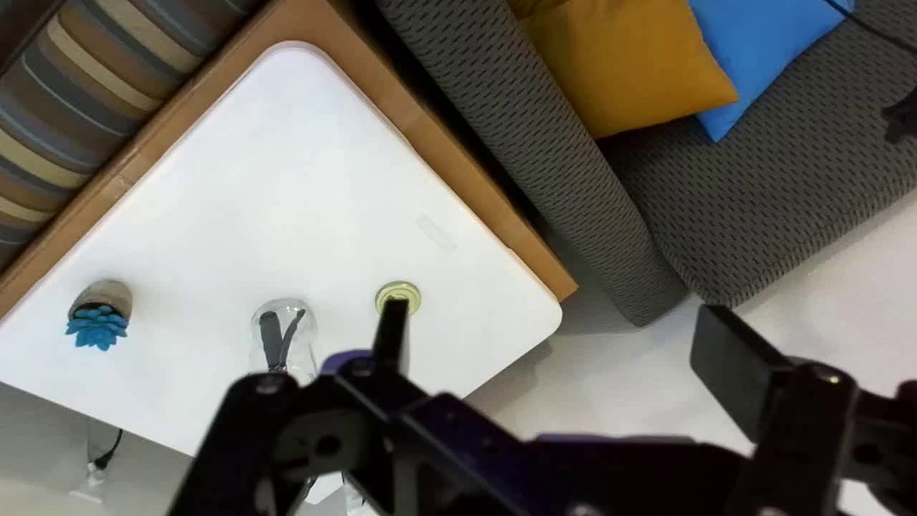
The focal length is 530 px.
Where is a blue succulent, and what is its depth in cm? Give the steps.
Location: (97, 325)
Opposite edges: (94, 344), (100, 305)
Apparent size = sqrt((100 - 94)**2 + (344 - 305)**2) = 39 px
True size ~ 4.6 cm
Distance from the camera = focal length * true size / apparent size = 530 * 4.6 / 39 = 62.5 cm
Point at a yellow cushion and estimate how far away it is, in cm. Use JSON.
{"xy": [641, 77], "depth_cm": 75.5}
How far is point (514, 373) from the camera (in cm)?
115.2
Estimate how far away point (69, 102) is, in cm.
57.2
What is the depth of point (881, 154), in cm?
79.3
